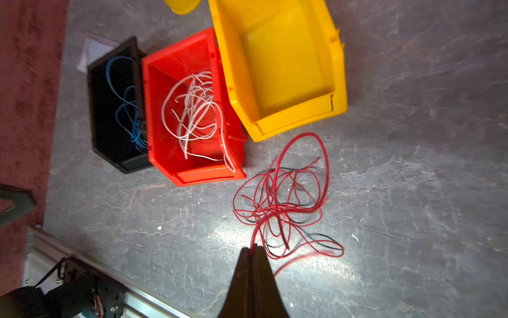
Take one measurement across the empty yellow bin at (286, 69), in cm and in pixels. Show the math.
Physical size ≈ 12.6 cm
Edge pixels: (224, 72), (343, 48)
Size in the image = √((343 − 224)² + (72 − 48)²) = 121 px
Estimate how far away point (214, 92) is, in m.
0.214
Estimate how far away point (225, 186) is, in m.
0.294
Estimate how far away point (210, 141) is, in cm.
30.2
